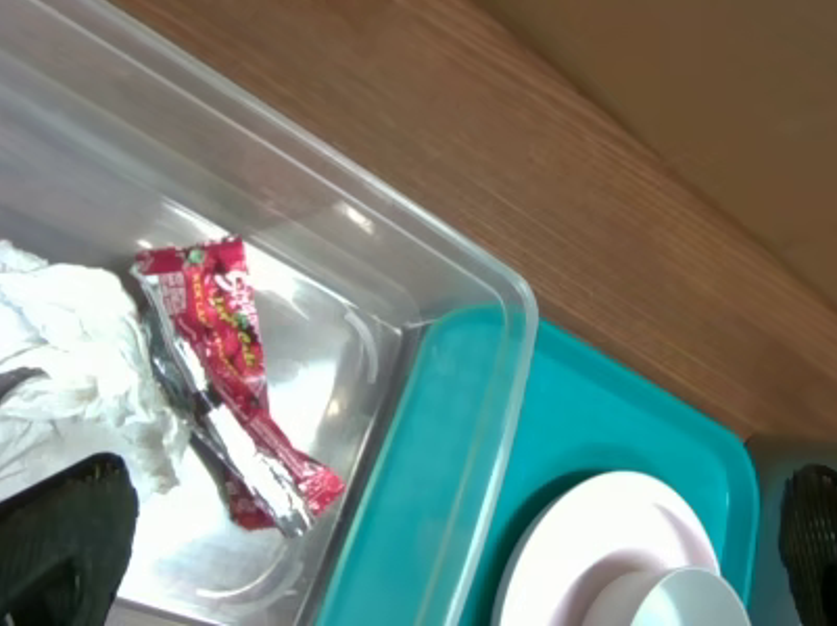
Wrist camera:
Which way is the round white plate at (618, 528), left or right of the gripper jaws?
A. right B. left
A.
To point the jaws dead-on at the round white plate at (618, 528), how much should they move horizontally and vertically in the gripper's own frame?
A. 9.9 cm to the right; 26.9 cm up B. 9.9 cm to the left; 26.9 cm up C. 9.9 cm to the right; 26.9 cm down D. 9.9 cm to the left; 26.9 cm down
C.
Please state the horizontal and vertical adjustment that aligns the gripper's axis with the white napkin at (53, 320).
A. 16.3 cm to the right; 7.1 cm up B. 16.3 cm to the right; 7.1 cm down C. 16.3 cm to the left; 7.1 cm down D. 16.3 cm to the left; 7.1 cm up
C.
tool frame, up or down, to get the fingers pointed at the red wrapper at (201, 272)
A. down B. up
A.
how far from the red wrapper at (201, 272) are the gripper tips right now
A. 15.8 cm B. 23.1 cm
B.
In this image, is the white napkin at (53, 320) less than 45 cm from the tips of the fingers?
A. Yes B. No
A.
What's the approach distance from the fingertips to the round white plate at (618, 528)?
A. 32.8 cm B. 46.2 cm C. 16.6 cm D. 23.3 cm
D.
